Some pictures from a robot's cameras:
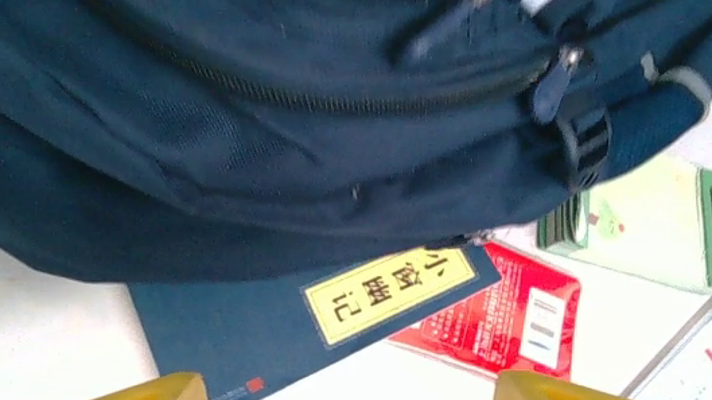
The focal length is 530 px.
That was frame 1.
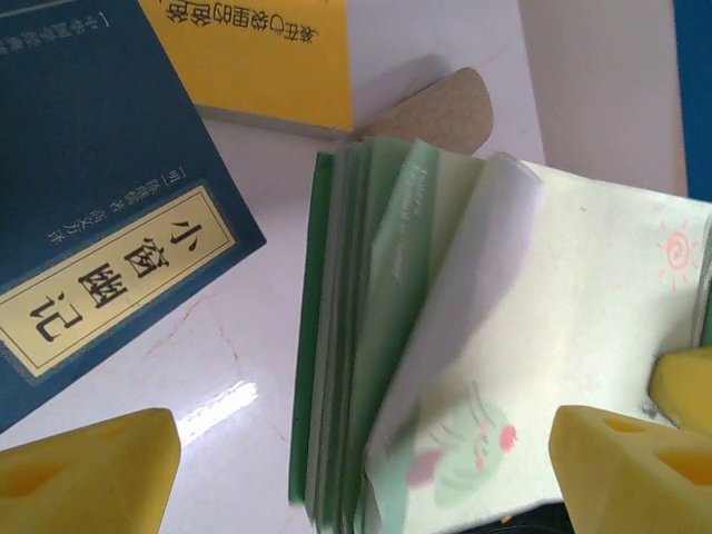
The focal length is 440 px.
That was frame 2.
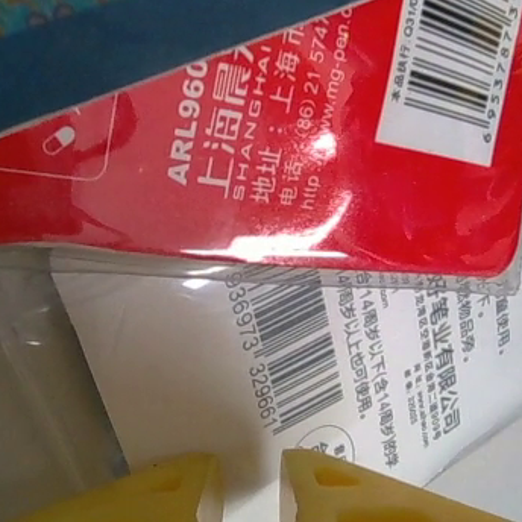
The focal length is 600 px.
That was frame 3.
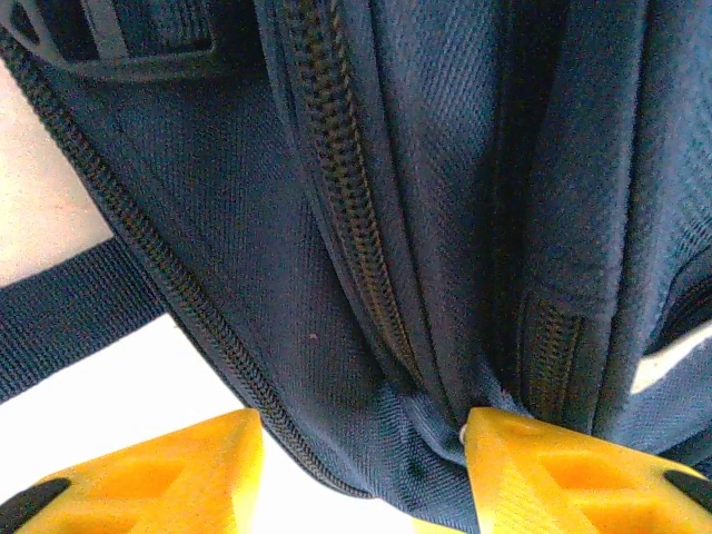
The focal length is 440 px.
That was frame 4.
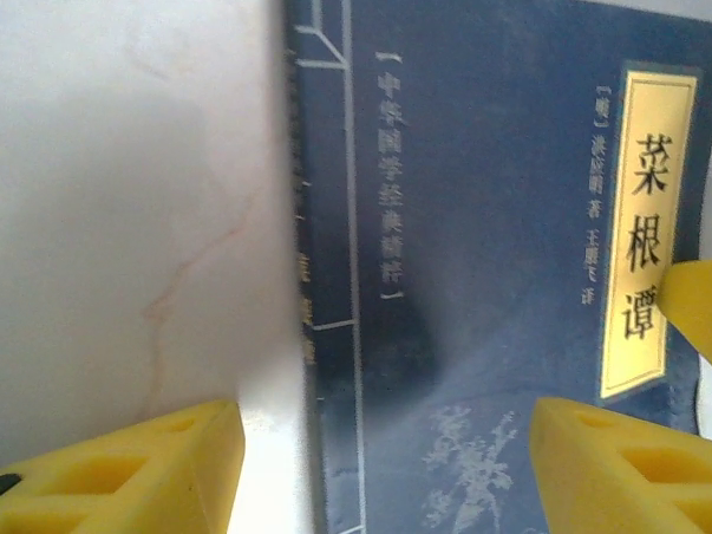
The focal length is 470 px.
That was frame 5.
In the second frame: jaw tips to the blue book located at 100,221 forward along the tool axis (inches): 3.4
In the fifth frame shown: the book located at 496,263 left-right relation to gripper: right
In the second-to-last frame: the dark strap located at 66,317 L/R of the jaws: left
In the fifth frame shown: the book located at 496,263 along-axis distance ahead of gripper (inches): 1.2
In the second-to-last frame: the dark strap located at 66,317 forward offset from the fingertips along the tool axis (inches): 0.7
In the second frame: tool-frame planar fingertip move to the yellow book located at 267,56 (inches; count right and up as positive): -1.9, +2.9
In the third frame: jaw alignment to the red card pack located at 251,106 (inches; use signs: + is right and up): +0.0, +2.3
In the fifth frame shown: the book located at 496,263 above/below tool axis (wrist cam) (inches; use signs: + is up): +0.8
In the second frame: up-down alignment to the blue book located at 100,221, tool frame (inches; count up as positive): +0.6
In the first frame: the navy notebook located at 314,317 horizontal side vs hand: left
